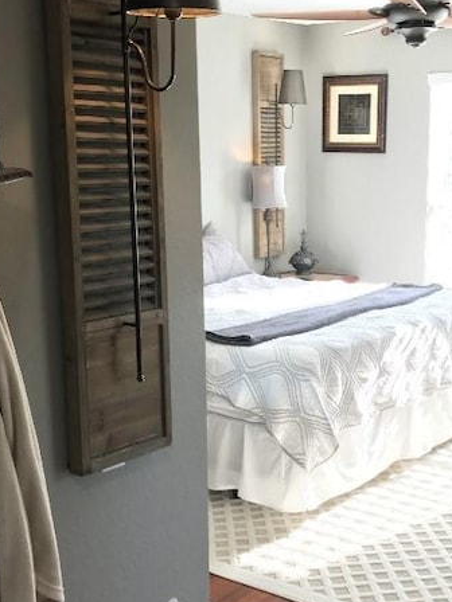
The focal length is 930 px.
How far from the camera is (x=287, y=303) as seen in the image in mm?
5273

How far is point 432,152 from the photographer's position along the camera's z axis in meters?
6.67

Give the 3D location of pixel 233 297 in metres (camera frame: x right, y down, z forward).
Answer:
(0.05, -0.02, 5.46)

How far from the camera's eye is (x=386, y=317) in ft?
16.0

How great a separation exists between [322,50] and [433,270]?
188 centimetres

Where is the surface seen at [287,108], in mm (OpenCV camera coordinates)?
(465, -1448, 7053)

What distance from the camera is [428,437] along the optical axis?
496 centimetres

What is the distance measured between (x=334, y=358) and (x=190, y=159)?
1833 mm

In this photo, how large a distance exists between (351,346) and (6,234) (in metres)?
2.48

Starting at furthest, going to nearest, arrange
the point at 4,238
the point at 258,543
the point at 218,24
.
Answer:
1. the point at 218,24
2. the point at 258,543
3. the point at 4,238

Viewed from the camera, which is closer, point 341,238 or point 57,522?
point 57,522

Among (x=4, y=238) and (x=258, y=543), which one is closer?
(x=4, y=238)

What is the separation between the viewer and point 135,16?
92.8 inches

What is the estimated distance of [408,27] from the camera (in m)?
4.12

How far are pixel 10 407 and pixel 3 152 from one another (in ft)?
2.15

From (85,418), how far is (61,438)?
0.08m

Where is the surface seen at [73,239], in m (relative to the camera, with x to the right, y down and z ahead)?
(-0.37, -0.15, 2.28)

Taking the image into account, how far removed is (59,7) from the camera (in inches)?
86.5

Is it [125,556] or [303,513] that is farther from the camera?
[303,513]

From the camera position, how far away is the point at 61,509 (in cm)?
236

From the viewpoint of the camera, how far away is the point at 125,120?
7.78 ft

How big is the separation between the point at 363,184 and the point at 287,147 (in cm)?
66

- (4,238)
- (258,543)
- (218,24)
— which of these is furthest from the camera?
(218,24)
